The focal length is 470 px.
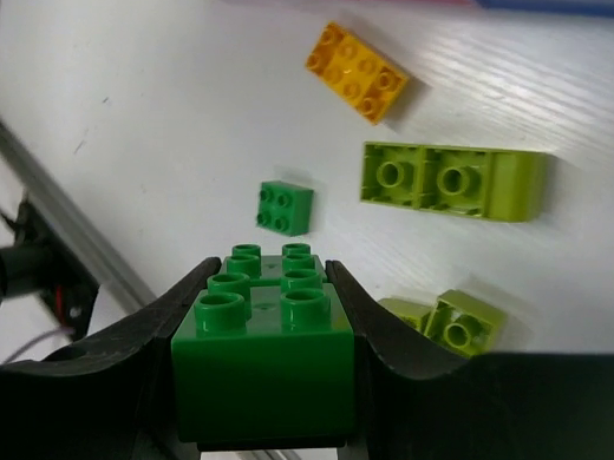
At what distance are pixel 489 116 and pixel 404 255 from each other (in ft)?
0.298

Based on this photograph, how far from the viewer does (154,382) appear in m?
0.076

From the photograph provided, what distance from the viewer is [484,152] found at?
20.4cm

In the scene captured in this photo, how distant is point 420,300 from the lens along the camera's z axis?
0.275m

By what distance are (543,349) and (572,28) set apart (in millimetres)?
155

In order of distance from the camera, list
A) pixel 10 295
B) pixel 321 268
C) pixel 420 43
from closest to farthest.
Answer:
pixel 321 268
pixel 420 43
pixel 10 295

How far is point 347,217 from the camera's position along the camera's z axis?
11.74 inches

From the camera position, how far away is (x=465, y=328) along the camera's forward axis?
239mm

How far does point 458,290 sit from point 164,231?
0.878ft

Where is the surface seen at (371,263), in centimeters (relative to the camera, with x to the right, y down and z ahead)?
(4.0, 2.1, 29.2)

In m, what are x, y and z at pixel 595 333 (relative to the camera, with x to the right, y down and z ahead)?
(0.136, 0.049, 0.223)

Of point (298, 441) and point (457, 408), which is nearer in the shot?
point (457, 408)

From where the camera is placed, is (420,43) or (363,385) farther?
(420,43)

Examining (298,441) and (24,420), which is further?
(298,441)

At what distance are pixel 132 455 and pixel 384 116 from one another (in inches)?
9.41

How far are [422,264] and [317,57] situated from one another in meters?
0.137

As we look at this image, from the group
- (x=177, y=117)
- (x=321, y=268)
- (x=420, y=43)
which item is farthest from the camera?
(x=177, y=117)

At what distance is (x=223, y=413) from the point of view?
0.082 m

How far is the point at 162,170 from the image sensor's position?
1.347 feet

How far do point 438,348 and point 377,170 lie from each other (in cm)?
17.0

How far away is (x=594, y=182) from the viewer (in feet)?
0.707

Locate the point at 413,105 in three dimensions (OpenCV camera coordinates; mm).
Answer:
(61, -71, 263)

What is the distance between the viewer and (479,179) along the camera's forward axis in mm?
212
